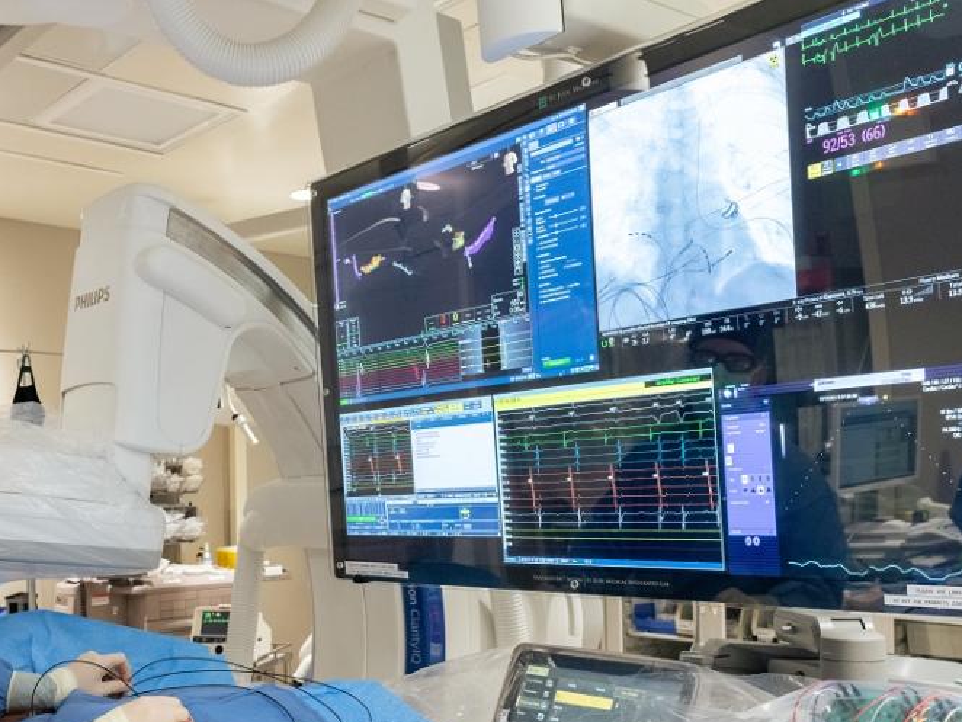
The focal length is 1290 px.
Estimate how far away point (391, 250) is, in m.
1.62
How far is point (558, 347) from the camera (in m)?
1.44
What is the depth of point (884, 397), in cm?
121.1
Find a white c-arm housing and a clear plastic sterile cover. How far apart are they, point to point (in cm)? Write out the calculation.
White c-arm housing: pixel (175, 387), depth ≈ 174.2 cm
Clear plastic sterile cover: pixel (23, 503), depth ≈ 160.1 cm
Gap in the image plane ≈ 22.9 cm
Depth gap = 174.2 - 160.1 = 14.1 cm
Total distance = √(gap in the image plane² + depth gap²) = √(22.9² + 14.1²) = 26.9 cm
